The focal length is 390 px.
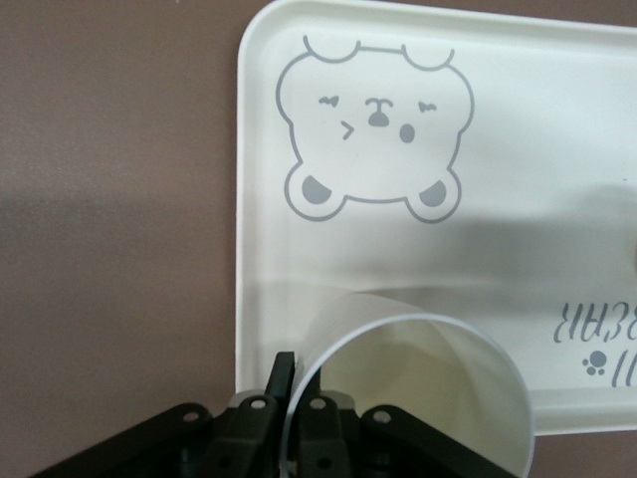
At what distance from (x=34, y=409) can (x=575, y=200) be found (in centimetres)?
30.5

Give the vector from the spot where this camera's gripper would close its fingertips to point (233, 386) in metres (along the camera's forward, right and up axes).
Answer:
(0.036, -0.036, -0.013)

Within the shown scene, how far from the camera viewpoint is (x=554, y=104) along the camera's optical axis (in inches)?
8.22

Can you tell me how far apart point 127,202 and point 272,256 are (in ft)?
0.24

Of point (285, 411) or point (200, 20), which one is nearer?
point (285, 411)

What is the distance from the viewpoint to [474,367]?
17.4 cm

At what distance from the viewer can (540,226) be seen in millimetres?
214

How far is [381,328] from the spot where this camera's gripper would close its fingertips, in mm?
64

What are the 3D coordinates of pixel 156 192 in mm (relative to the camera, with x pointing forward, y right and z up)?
(187, -80, 25)

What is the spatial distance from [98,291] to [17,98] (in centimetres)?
9.5

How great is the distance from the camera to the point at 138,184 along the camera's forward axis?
0.609 ft

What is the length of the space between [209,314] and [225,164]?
0.248ft

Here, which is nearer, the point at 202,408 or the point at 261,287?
the point at 202,408

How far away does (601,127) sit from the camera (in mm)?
214

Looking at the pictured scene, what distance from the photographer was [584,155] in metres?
0.21

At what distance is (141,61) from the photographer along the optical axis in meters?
0.18

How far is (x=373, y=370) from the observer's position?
20.7 cm

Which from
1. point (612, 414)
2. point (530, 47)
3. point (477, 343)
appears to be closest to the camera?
point (477, 343)

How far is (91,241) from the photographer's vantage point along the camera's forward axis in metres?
0.18

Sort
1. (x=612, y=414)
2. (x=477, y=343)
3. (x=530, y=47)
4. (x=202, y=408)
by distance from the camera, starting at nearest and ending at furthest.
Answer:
(x=202, y=408)
(x=477, y=343)
(x=530, y=47)
(x=612, y=414)

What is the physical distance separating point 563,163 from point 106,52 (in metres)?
0.24

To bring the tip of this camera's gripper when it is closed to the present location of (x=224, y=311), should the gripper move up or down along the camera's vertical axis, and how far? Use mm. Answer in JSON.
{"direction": "up", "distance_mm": 28}

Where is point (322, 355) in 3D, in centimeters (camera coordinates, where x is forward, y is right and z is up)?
(12.9, 0.0, -3.7)

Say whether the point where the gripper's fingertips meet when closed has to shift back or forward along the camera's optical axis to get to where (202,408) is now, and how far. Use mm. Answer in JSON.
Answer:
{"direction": "back", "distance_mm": 49}

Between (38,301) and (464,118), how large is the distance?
23.2cm

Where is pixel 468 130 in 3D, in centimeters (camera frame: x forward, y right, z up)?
(20.3, 7.7, 5.9)

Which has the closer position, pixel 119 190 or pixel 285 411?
pixel 285 411
